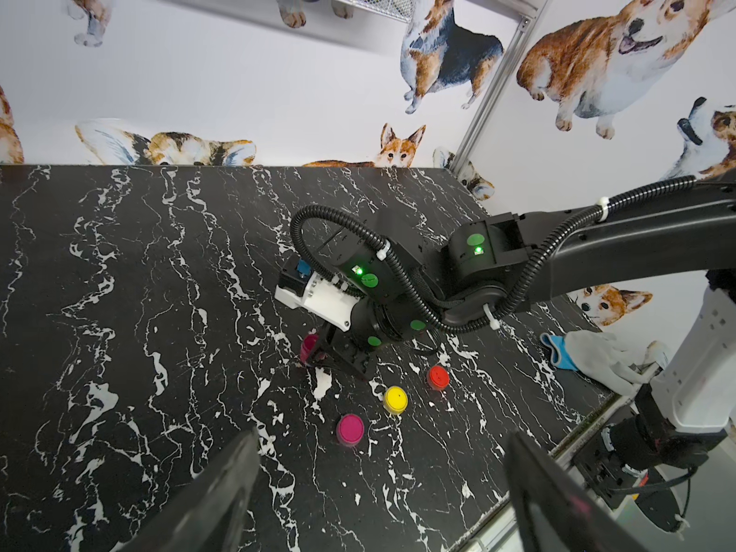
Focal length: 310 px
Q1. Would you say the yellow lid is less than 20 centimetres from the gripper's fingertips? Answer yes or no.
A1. no

